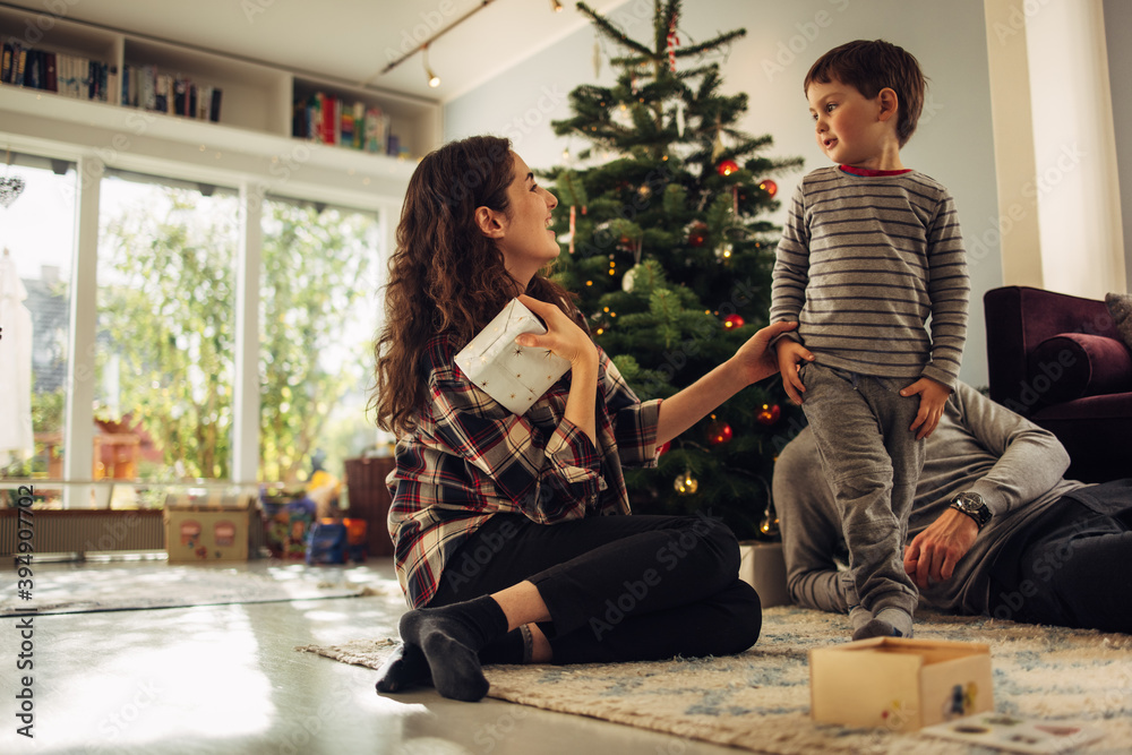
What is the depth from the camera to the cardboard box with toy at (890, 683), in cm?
86.5
